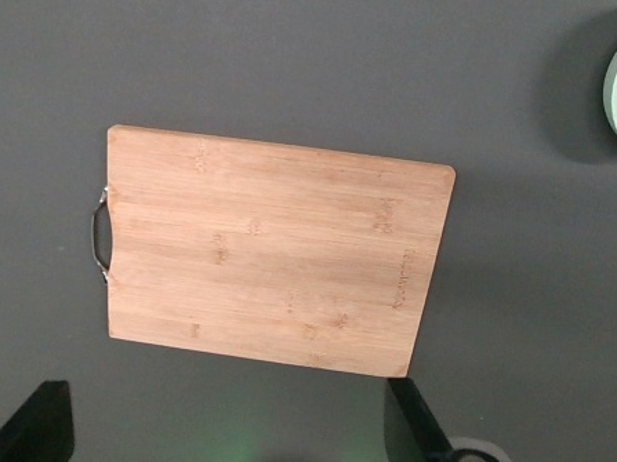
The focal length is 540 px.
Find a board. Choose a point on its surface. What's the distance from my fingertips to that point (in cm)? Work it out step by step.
Where the fingertips would meet: at (230, 413), depth: about 16.4 cm
Board: at (273, 269), depth: about 54.6 cm
Ahead = object depth - fingertip depth = 54.6 - 16.4 = 38.2 cm
Right of the fingertips: about 2.1 cm
Down from the fingertips: about -0.3 cm
Distance = sqrt(ahead^2 + right^2 + down^2) = sqrt(38.2^2 + 2.1^2 + (-0.3)^2) = 38.3 cm
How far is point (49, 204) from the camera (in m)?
0.552
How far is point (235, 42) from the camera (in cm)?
48.2
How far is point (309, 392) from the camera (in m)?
0.602
